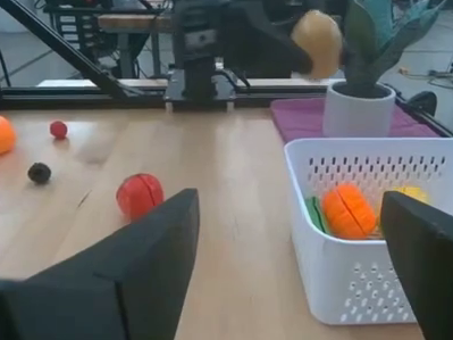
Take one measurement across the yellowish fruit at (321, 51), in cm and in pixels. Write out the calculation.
Actual size ≈ 5.4 cm
Endpoints: (308, 11), (330, 76)
Size in the image = √((330 − 308)² + (76 − 11)²) = 69 px
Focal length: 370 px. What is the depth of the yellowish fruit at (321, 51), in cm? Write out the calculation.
Depth = focal length × actual size ÷ size in the image = 370 × 5.4 ÷ 69 = 29.0 cm
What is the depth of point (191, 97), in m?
0.653
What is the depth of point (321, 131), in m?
0.576
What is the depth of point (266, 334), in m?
0.263
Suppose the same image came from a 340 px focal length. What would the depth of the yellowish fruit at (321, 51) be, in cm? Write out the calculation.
Depth = focal length × actual size ÷ size in the image = 340 × 5.4 ÷ 69 = 26.6 cm
